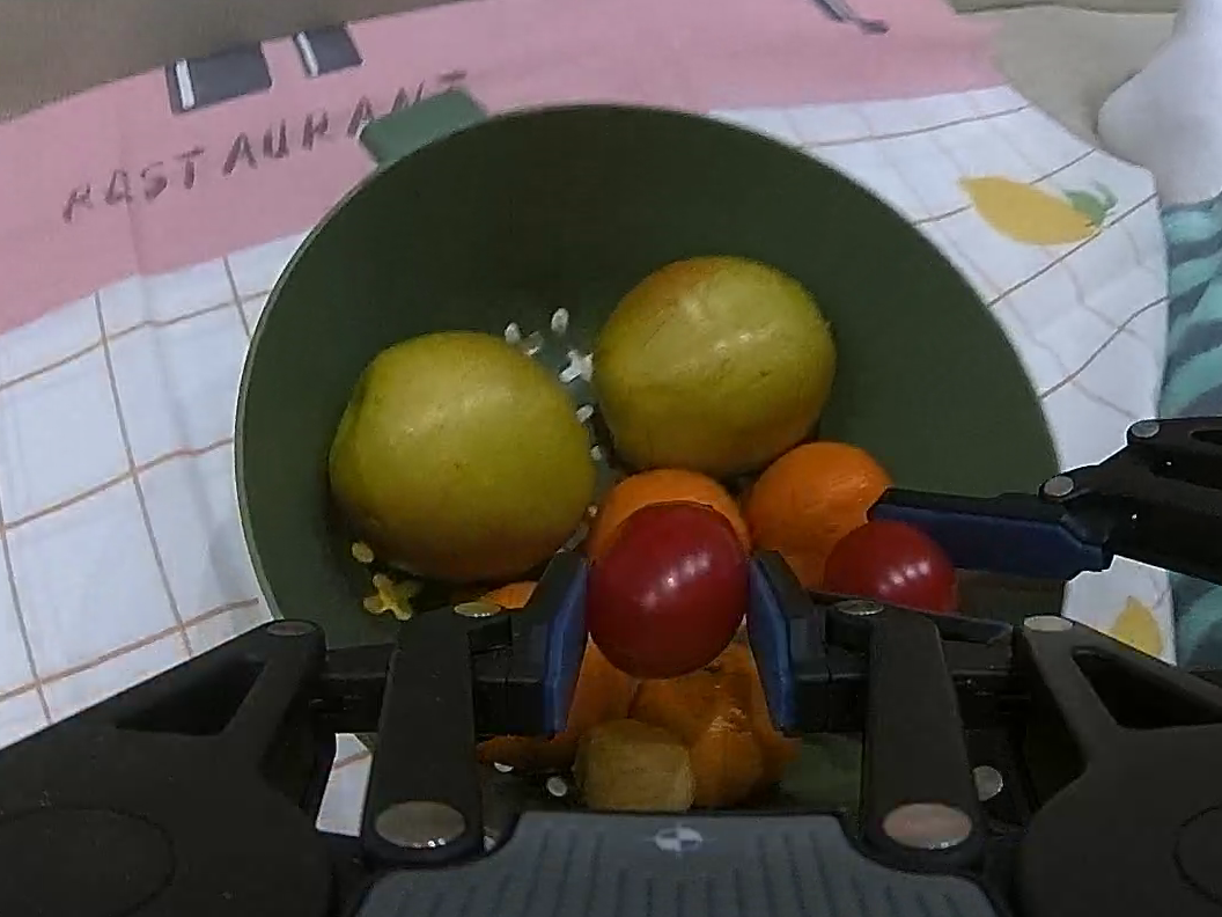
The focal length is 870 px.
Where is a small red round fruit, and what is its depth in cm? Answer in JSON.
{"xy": [669, 589], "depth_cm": 13.5}
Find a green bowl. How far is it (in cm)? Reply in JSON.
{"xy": [528, 213], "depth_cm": 23.8}
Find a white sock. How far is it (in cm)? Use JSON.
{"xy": [1177, 119], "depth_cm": 44.7}
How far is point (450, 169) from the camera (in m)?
0.211
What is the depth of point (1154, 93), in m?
0.467
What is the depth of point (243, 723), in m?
0.071
